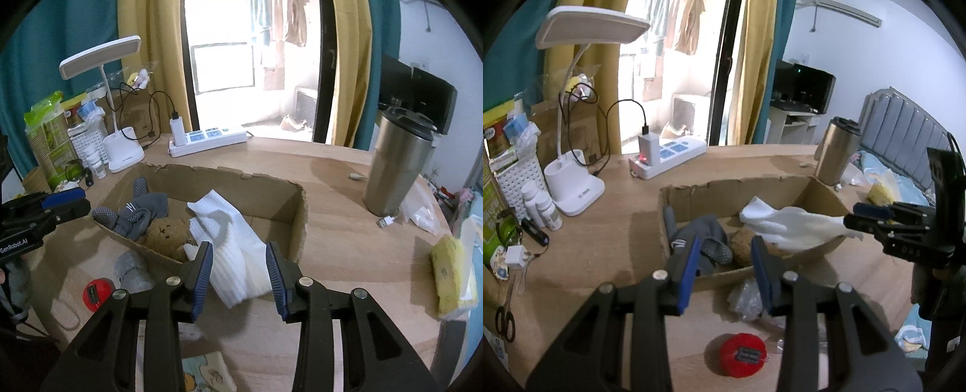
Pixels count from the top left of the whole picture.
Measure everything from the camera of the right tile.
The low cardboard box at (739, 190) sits 27.0 centimeters from the camera.
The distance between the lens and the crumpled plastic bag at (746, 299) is 16.5 centimeters.
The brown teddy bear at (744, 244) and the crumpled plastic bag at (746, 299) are 6.9 centimeters apart.
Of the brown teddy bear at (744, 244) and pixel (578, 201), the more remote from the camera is pixel (578, 201).
